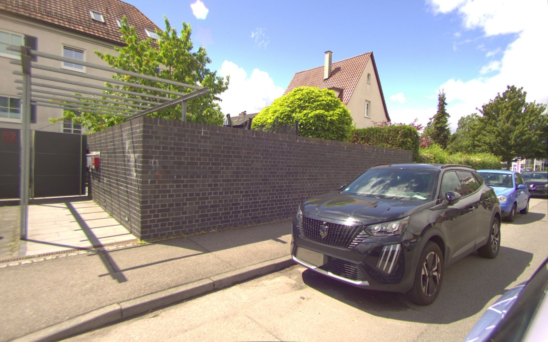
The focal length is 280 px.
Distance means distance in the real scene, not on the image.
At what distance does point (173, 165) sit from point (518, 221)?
9324 millimetres

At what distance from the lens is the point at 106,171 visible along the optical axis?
22.5 ft

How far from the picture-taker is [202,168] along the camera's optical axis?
5331mm

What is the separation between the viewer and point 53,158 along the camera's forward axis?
8.37m

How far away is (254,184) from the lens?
617 cm

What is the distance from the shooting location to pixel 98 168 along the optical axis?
7534 mm

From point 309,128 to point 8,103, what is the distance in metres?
14.2

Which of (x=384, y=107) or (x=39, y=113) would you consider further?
(x=384, y=107)

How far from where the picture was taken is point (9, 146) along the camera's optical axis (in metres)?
7.65

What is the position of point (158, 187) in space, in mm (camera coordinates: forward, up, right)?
(4795, -319, -1888)

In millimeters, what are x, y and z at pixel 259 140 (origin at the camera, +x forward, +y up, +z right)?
(6165, 560, -233)

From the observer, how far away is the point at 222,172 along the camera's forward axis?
562 cm

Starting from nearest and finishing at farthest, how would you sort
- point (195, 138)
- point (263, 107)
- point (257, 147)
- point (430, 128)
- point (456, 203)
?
1. point (456, 203)
2. point (195, 138)
3. point (257, 147)
4. point (263, 107)
5. point (430, 128)

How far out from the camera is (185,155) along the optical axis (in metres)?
5.07

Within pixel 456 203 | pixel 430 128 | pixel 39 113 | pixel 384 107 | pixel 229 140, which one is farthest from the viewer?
pixel 384 107

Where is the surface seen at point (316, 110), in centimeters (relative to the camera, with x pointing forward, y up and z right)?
(919, 180, 149)

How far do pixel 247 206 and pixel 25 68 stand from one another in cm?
431

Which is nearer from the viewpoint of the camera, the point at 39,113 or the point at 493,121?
the point at 39,113

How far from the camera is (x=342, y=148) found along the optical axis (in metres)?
8.16

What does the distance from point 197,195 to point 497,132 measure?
103 ft

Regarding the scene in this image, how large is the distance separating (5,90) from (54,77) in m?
11.4

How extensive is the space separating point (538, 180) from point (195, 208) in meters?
18.3

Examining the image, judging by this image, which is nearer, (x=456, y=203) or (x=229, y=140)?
(x=456, y=203)
